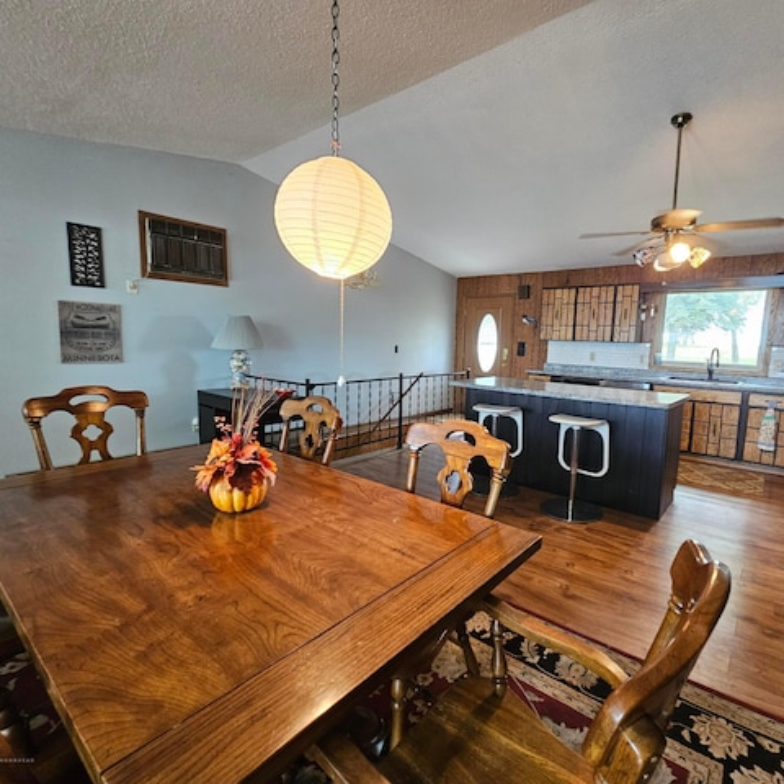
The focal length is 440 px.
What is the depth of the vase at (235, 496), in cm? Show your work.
Edge pixels: (208, 495), (267, 496)
True size ≈ 19.3 cm
Apparent size = √((267 - 208)² + (496 - 495)²) = 59 px
Distance = focal length × true size / apparent size = 440 × 19.3 / 59 = 143.9 cm
